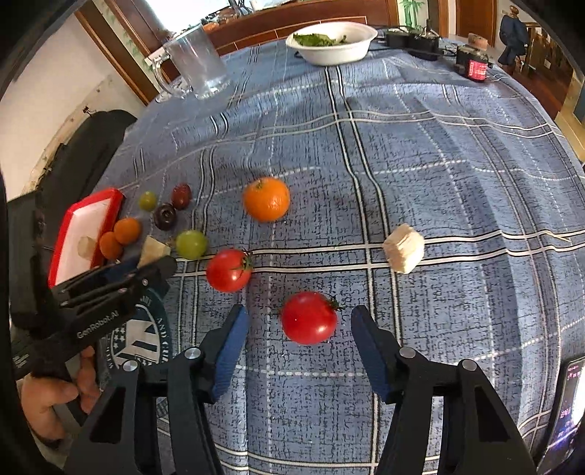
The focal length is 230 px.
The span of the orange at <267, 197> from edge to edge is 3.6 cm.
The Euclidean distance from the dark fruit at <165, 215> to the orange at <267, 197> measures 11.7 cm.
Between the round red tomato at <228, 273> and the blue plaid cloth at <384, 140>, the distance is 17.7 cm.
